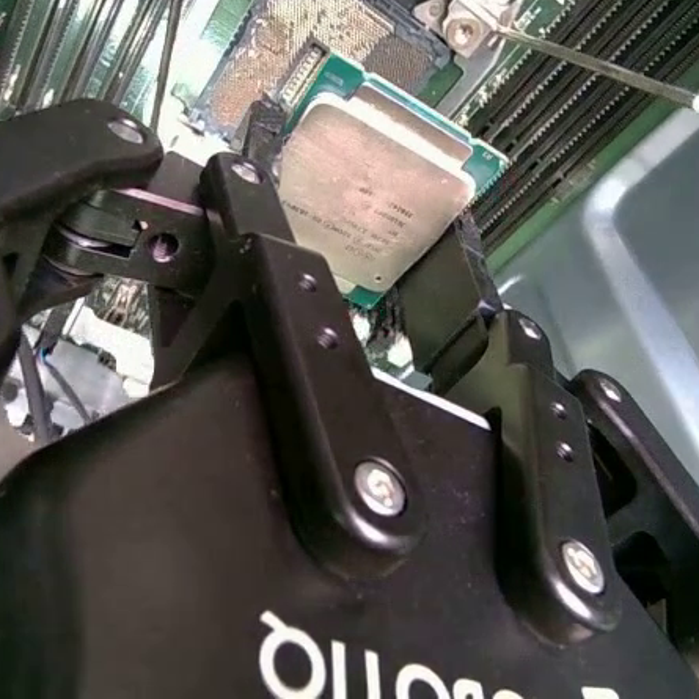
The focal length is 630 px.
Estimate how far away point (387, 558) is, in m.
0.064
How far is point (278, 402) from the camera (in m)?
0.076
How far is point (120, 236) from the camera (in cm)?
10.5
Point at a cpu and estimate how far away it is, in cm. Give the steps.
Pixel: (377, 189)
Endpoints: (298, 104), (439, 238)
Size in pixels = sqrt((439 - 298)**2 + (238 - 104)**2) = 195 px
True size ~ 4.7 cm
Distance from the camera = focal length * true size / size in pixels = 630 * 4.7 / 195 = 15.2 cm
